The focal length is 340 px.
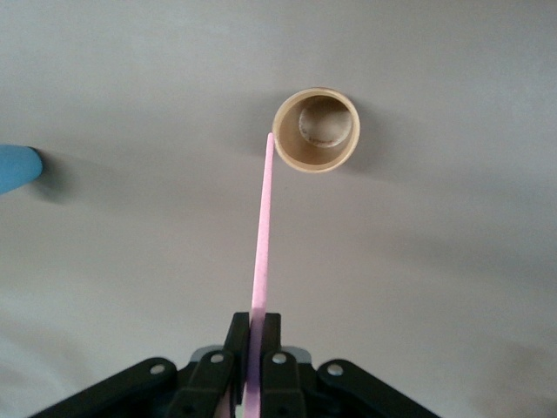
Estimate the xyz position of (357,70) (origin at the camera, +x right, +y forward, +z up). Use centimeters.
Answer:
(9.3, 40.7, 17.0)

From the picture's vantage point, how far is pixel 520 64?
0.372 m

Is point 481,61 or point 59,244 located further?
point 59,244

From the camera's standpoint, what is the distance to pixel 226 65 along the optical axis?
0.436 m

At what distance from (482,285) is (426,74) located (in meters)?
0.294

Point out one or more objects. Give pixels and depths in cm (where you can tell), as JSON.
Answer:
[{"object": "tan cup", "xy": [317, 130], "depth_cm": 43.5}, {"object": "pale-pink chopstick", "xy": [264, 235]}]

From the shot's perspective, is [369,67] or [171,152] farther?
[171,152]

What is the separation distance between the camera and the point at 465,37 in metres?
0.374

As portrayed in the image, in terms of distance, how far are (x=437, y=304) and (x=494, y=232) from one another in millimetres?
129

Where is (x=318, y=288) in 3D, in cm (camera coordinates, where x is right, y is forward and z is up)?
(5.9, 51.7, -12.0)

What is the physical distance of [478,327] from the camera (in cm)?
48.6

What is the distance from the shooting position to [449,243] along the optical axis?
1.489 feet

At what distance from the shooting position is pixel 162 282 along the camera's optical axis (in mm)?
575

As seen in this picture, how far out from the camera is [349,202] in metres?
0.463

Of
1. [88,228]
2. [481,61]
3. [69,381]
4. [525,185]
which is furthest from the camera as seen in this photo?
[69,381]

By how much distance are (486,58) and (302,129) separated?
0.222 meters

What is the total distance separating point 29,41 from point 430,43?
543mm

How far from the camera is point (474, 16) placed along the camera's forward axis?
366 millimetres
